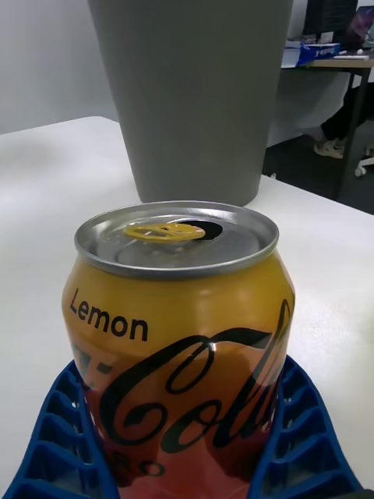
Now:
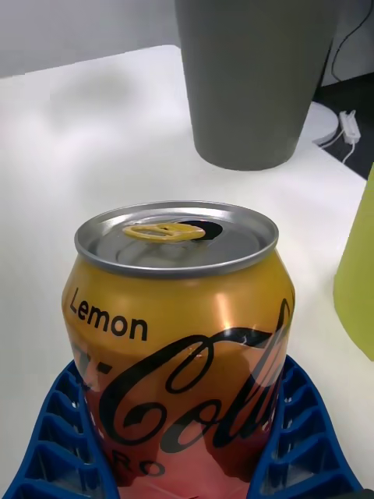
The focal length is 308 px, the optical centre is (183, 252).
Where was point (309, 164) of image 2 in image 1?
[278, 199]
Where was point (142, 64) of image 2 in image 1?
[66, 133]
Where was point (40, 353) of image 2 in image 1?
out of view
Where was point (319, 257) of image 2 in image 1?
[345, 306]
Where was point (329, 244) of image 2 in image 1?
[347, 285]
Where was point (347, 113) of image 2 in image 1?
[269, 176]
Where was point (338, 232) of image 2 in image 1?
[351, 268]
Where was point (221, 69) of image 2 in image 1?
[161, 89]
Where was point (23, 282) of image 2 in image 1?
out of view
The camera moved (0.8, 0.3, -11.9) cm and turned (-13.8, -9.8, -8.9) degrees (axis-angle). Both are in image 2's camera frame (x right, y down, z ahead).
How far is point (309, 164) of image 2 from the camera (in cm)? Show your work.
In image 1: (278, 199)
Lens distortion: small
With the camera's turn undone = (278, 199) rotated by (13.8, 9.8, 8.9) degrees = (364, 133)
Shift in x = 364 − 309 = 55 px
Pixels from centre = 364 − 183 = 181 px
Depth = (focal length × move right − pixels from centre × move ahead) ÷ shift = (308 × 0.8 − 181 × (-11.9)) ÷ 55 = (246.4 − (-2153.9)) ÷ 55 = 2400.3 ÷ 55 = 43.6 cm
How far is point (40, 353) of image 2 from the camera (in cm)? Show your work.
In image 1: out of view, so can't triangulate
Depth ≈ 27.1 cm
